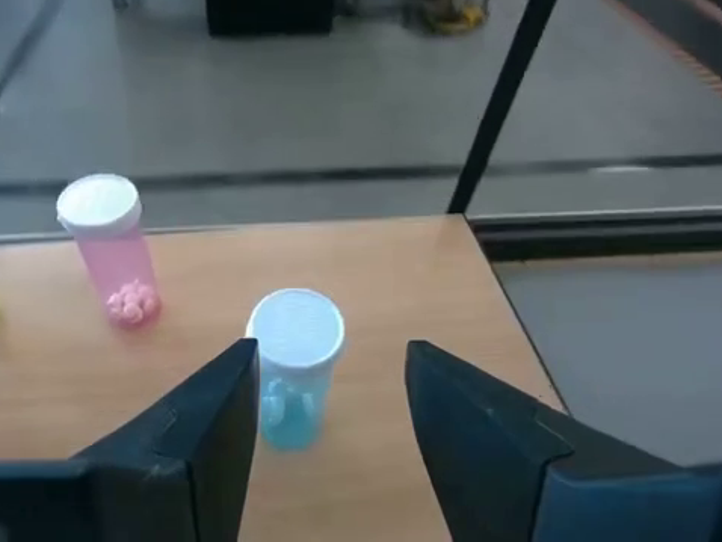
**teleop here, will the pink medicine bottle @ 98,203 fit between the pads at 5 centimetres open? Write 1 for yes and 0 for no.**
1

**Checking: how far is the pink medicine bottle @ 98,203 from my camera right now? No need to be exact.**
roughly 16 centimetres

